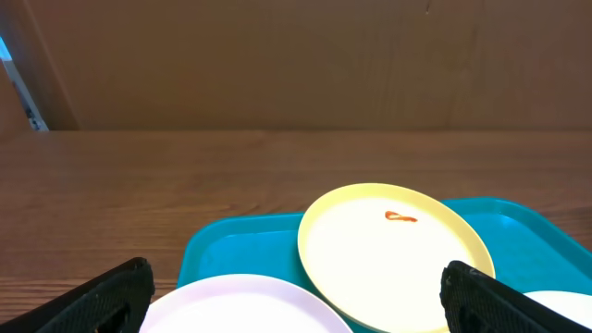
[request] I'd like to know which is nearer the camera: the spot at x=101, y=226 or the spot at x=154, y=131.
[reply] The spot at x=101, y=226.
[request] In the actual world, the spot at x=491, y=88 is how far from the spot at x=337, y=225, in centimeters?
[reply] Around 46.5 cm.
[request] How far off is the spot at x=337, y=225 from whoever took this picture, in centimeters?
[reply] Around 34.3 cm.
[request] nearer the camera? the spot at x=491, y=88 or the spot at x=127, y=166
[reply] The spot at x=127, y=166.
[request] Which of the spot at x=403, y=191 or the spot at x=452, y=110 is the shorter distance from the camera?
[reply] The spot at x=403, y=191.
